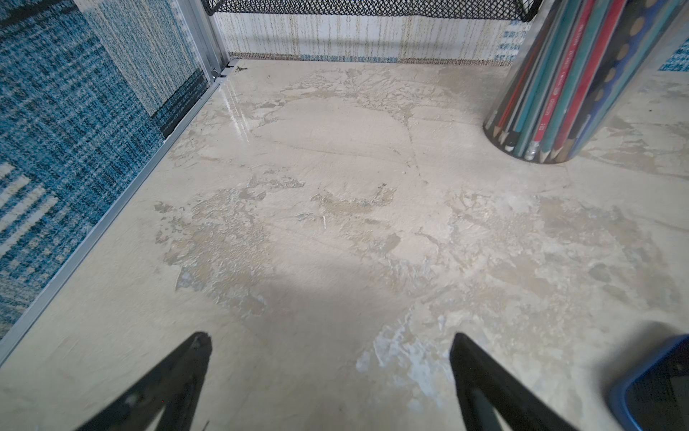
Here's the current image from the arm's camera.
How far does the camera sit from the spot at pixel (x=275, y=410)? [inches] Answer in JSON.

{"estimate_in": 5.1}

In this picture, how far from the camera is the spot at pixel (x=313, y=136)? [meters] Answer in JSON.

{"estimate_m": 0.261}

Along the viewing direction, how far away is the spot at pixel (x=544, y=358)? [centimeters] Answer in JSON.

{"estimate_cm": 13.9}

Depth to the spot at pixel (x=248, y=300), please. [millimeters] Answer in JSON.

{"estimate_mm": 165}

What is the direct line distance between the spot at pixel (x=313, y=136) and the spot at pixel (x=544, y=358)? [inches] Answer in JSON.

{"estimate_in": 9.6}

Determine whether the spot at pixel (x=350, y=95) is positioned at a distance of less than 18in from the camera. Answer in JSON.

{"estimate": true}

